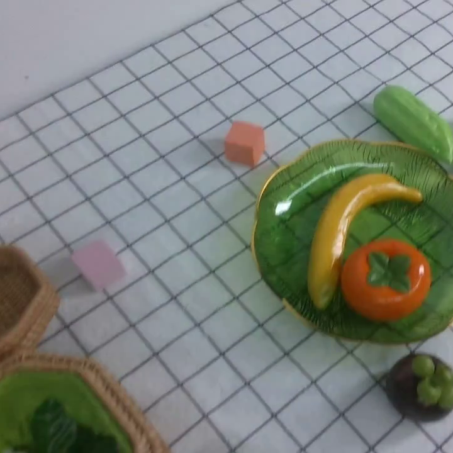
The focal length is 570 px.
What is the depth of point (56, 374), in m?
0.43
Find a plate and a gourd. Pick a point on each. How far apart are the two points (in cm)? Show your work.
Plate: pixel (440, 224), depth: about 63.2 cm
Gourd: pixel (414, 123), depth: about 65.0 cm
Difference across the image: about 11.8 cm
Depth difference = 65.0 - 63.2 = 1.8 cm
Distance = sqrt(difference across the image^2 + depth difference^2) = sqrt(11.8^2 + 1.8^2) = 11.9 cm
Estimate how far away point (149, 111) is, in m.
0.72
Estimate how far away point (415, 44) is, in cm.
81.4
